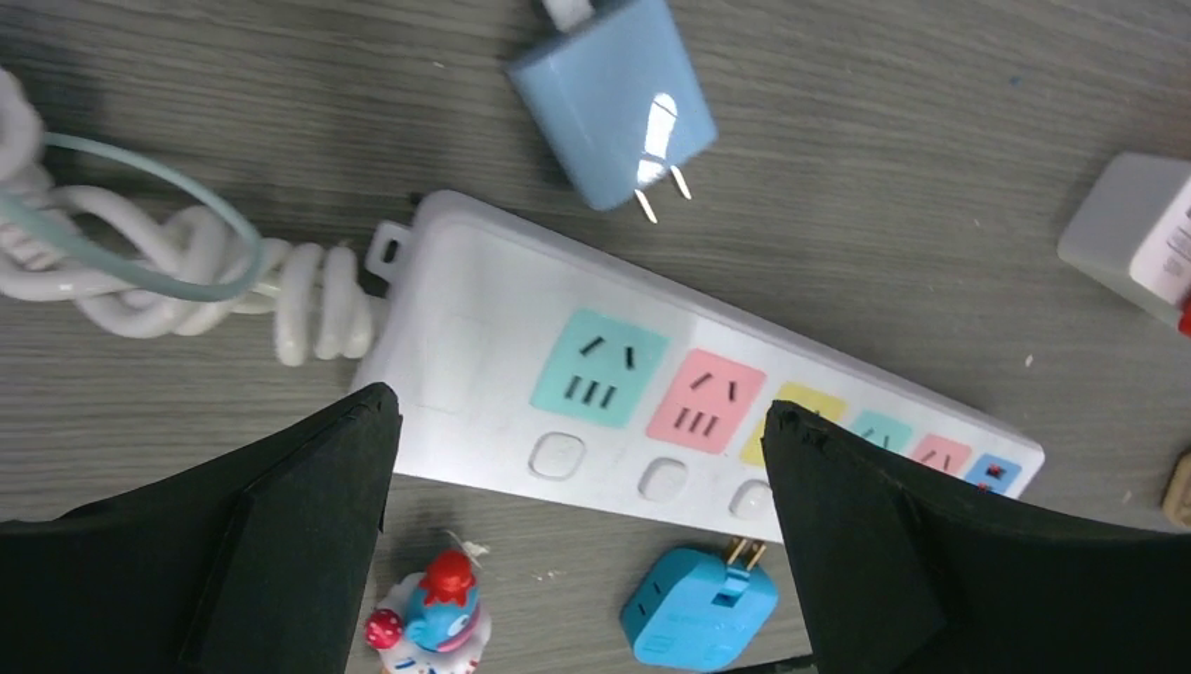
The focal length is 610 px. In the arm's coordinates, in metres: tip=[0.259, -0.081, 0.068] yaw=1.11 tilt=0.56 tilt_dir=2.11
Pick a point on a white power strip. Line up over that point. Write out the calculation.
White power strip: pixel (589, 382)
Spot straight below the gripper: (551, 364)
Gap right in the picture ≈ 0.011 m
Gap up in the picture ≈ -0.008 m
Picture right, in the arm's axes = (cos(yaw), sin(yaw)) = (cos(1.11), sin(1.11)) = (0.445, 0.896)
Picture up, in the arm's axes = (-sin(yaw), cos(yaw)) = (-0.896, 0.445)
Move = gap right * picture right + gap up * picture up = 0.011 * (0.445, 0.896) + (-0.008) * (-0.896, 0.445) = (0.012, 0.006) m
Goal = tip + move = (0.259, -0.081) + (0.012, 0.006) = (0.271, -0.075) m
Length of the move = sqrt(0.012^2 + 0.006^2) = 0.013 m
Already lined up (within 0.02 m)? 0.013 < 0.02, so yes
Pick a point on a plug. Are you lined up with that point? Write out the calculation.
Plug: pixel (606, 83)
Spot straight below the gripper: (551, 364)
Gap right in the picture ≈ 0.015 m
Gap up in the picture ≈ 0.075 m
Picture right, in the arm's axes = (cos(yaw), sin(yaw)) = (cos(1.11), sin(1.11)) = (0.445, 0.896)
Picture up, in the arm's axes = (-sin(yaw), cos(yaw)) = (-0.896, 0.445)
Move = gap right * picture right + gap up * picture up = 0.015 * (0.445, 0.896) + 0.075 * (-0.896, 0.445) = (-0.061, 0.047) m
Goal = tip + move = (0.259, -0.081) + (-0.061, 0.047) = (0.198, -0.034) m
Length of the move = sqrt((-0.061)^2 + 0.047^2) = 0.077 m
Lined up (within 0.02 m)? 0.077 >= 0.02, so no
